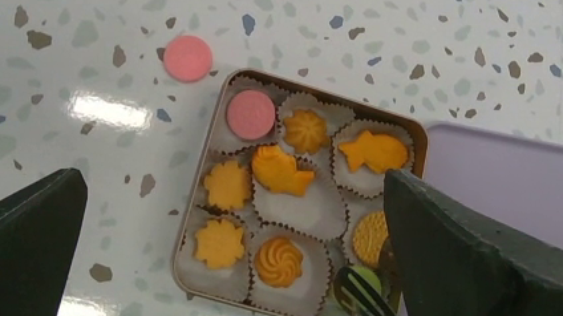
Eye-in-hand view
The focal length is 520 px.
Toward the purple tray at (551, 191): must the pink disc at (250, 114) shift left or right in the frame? right
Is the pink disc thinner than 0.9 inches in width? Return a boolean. false
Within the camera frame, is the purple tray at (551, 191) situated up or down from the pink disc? down
